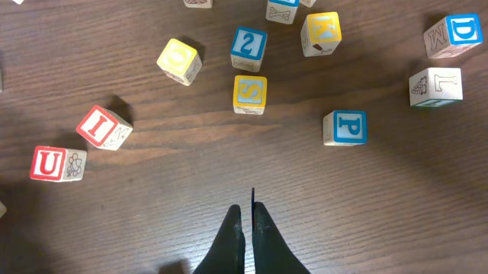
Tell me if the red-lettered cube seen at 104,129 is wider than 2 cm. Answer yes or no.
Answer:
yes
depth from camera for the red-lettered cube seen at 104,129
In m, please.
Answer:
0.223
